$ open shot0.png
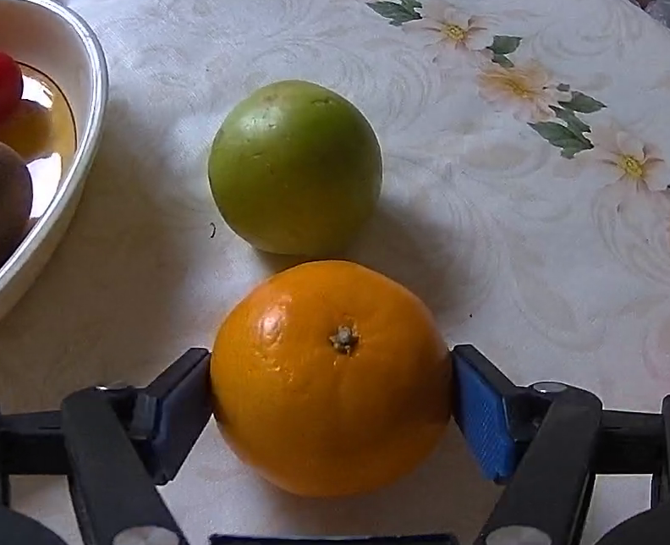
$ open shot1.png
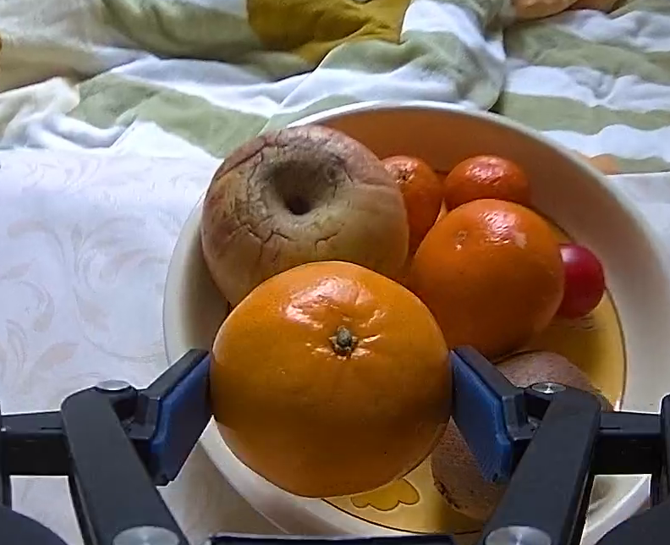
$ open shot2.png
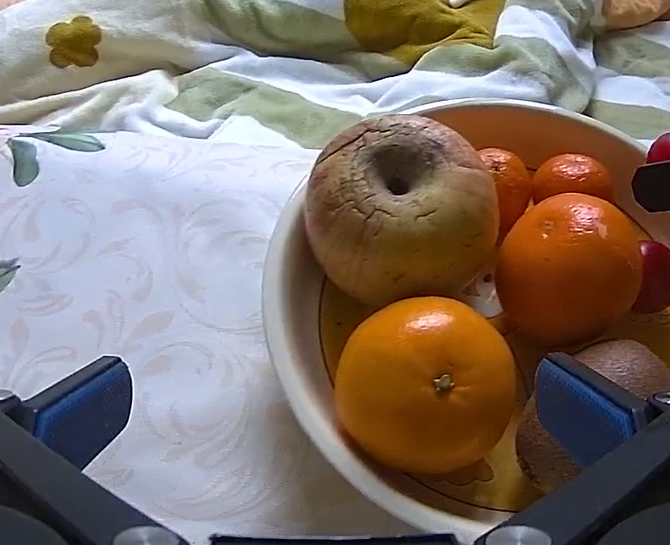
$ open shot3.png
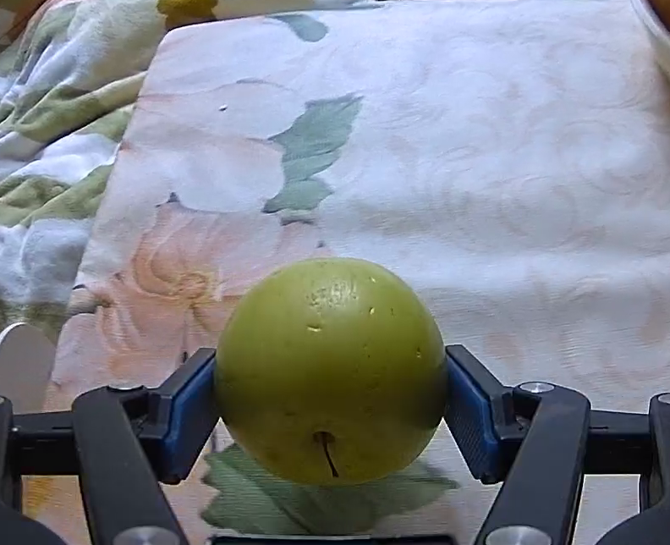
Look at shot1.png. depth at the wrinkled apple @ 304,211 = 0.199 meters.
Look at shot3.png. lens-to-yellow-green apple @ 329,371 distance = 0.119 meters.
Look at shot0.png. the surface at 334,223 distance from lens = 0.181 meters.
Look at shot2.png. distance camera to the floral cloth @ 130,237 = 0.278 meters.
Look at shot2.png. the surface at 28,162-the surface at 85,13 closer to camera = The surface at 28,162.
